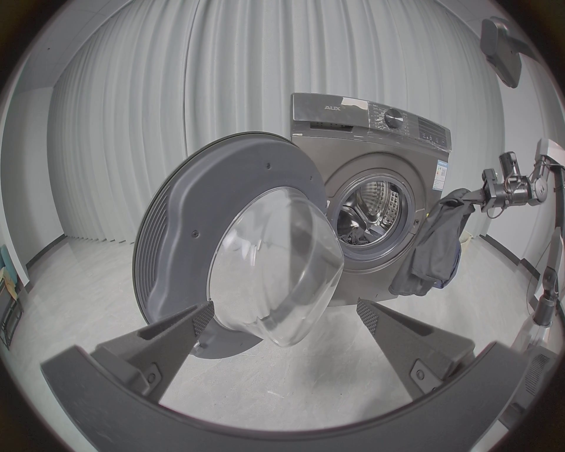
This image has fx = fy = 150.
For my depth test, please say which of point (194,114) and point (370,155) is the farther object.
Answer:
Point (194,114).
Relative to the camera, is point (396,220) nearer than point (172,134)? Yes or no?
Answer:
Yes.
Say which is more distant from the camera: point (288,361) or point (382,107).
Answer:
Point (288,361).
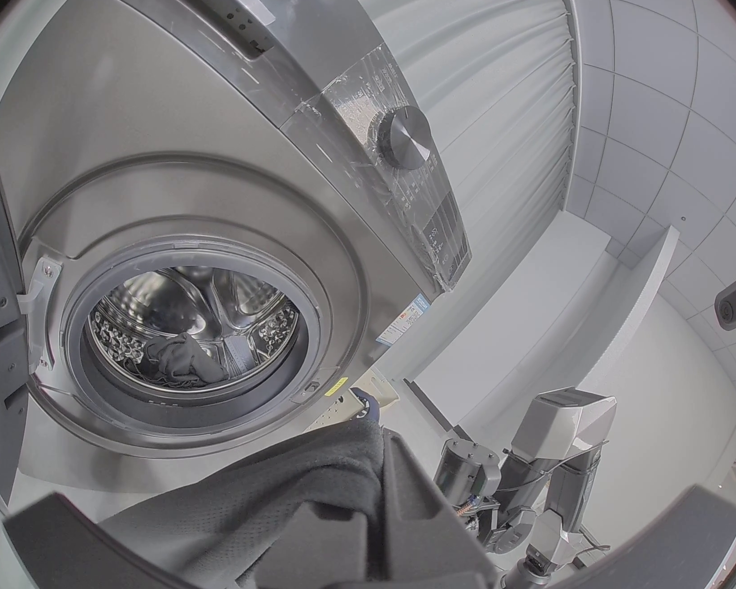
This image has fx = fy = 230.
For my depth test, please say which of point (333,255) and point (506,167) is the farther object.
Answer:
Point (506,167).
Relative to the camera, is point (299,147) nearer than point (245,222)? Yes or no?
Answer:
Yes.
Say which is more distant from the camera: point (191,387) or point (404,390).
Answer:
Point (404,390).
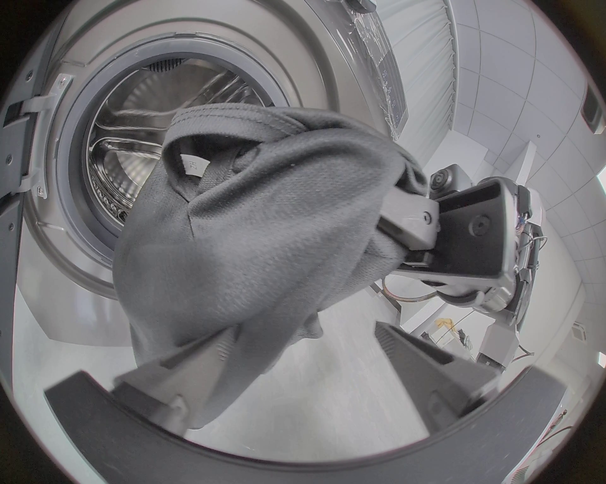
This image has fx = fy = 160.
For my depth test, please say which of point (347,369) and point (411,251) is the farther object.
Answer:
Point (347,369).
Relative to the camera, is point (363,334) nearer than point (268,133)? Yes or no?
Answer:
No.
Say which is more distant from the camera: point (372,213) or point (361,272).
Answer:
Point (361,272).
